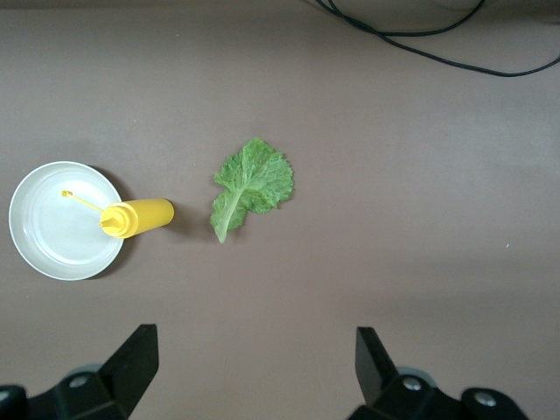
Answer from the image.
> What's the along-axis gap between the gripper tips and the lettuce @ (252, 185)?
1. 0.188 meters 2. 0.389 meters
2
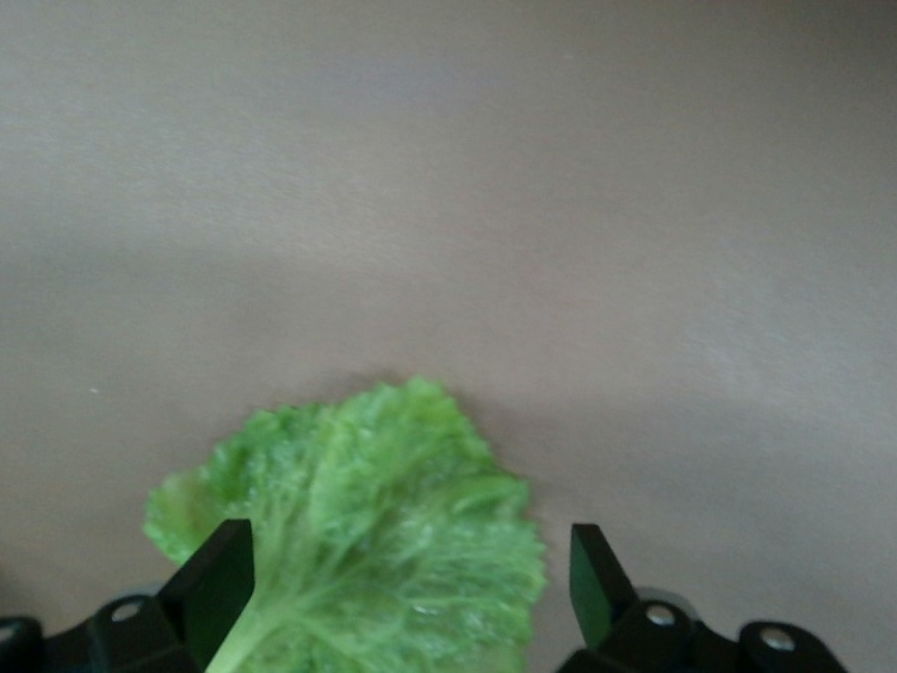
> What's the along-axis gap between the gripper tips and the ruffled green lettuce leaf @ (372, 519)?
0.005 meters
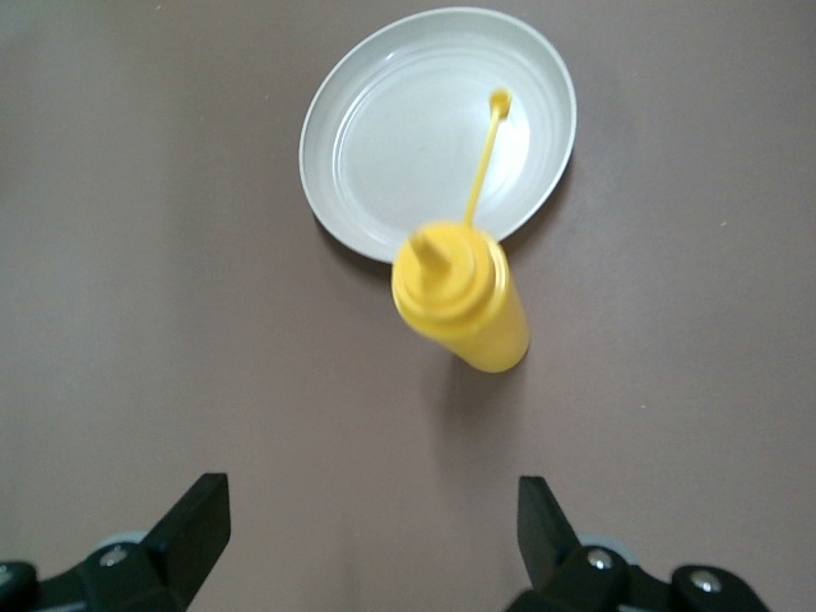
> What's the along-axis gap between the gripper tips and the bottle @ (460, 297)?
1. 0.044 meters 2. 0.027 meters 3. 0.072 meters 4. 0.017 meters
2
